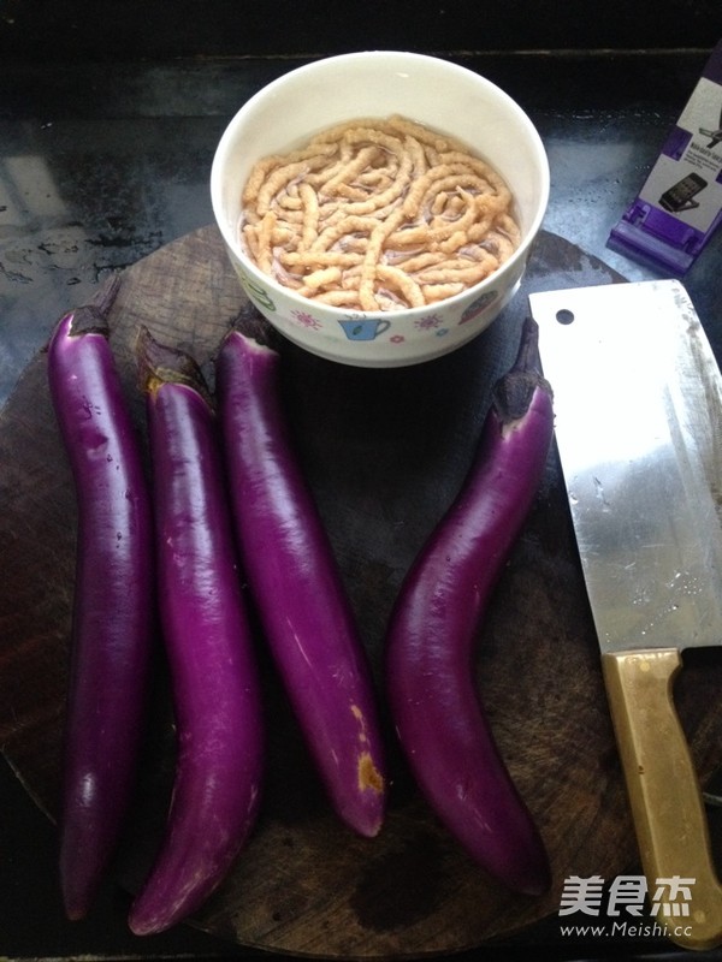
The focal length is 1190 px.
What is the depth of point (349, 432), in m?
0.599
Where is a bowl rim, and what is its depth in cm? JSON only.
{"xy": [360, 57], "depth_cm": 56.9}
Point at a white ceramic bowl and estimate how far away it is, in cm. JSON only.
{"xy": [382, 96], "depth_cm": 58.4}
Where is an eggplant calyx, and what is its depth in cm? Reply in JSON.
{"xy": [521, 378], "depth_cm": 57.2}
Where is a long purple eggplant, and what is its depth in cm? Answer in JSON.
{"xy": [101, 597], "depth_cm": 52.7}
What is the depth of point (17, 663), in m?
0.555
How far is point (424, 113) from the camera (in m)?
0.586
